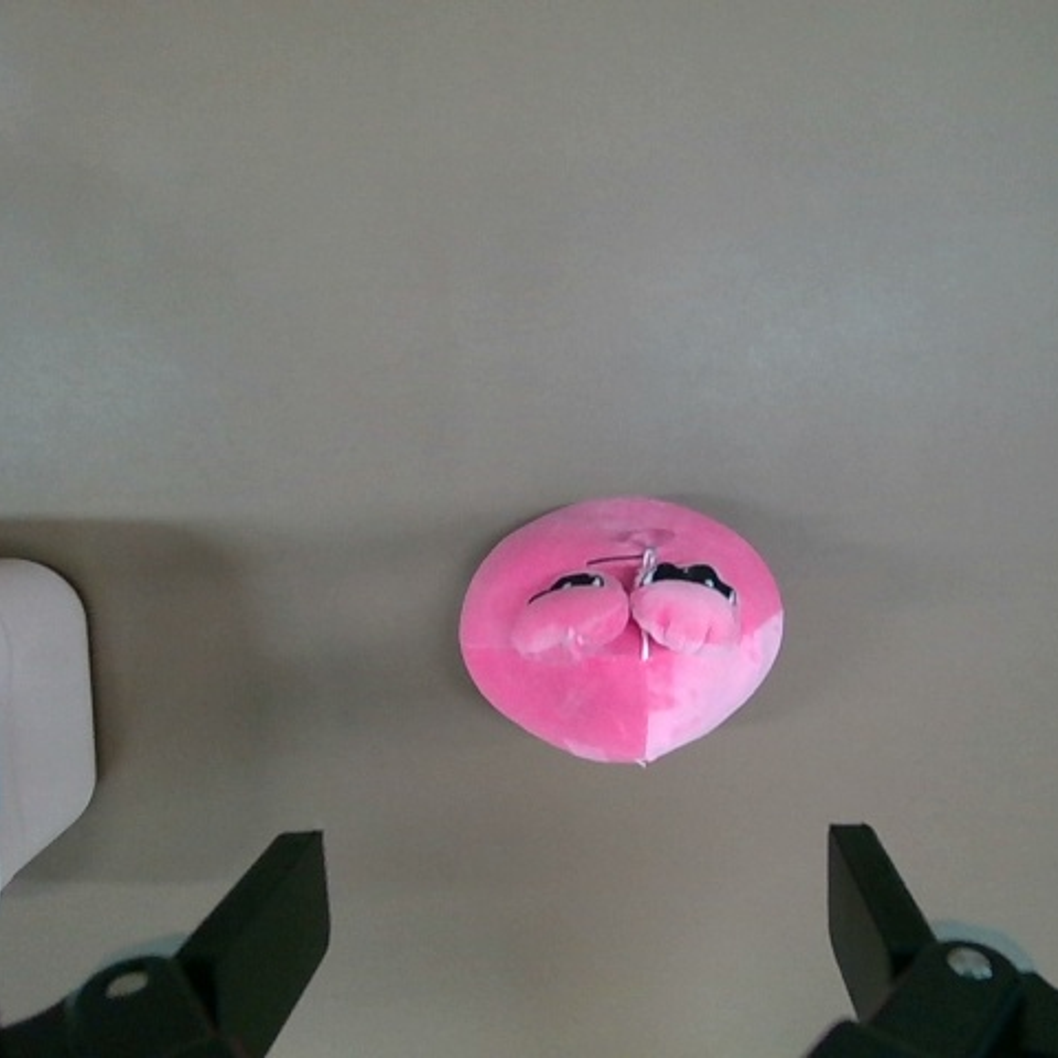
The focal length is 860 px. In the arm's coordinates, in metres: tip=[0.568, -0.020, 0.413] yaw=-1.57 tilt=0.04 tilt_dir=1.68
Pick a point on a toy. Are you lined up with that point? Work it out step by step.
Toy: pixel (622, 618)
Going straight down, the gripper lands at: (627, 594)
Offset right in the picture ≈ -0.002 m
Offset up in the picture ≈ -0.011 m
Picture right, in the arm's axes = (cos(yaw), sin(yaw)) = (cos(-1.57), sin(-1.57)) = (0.001, -1.000)
Picture up, in the arm's axes = (-sin(yaw), cos(yaw)) = (1.000, 0.001)
Move = offset right × picture right + offset up × picture up = -0.002 × (0.001, -1.000) + (-0.011) × (1.000, 0.001) = (-0.011, 0.002) m
Target = tip + move = (0.568, -0.020) + (-0.011, 0.002) = (0.557, -0.018) m
Length of the move = √((-0.011)² + 0.002²) = 0.011 m
Lined up (within 0.02 m)? 0.011 < 0.02, so yes
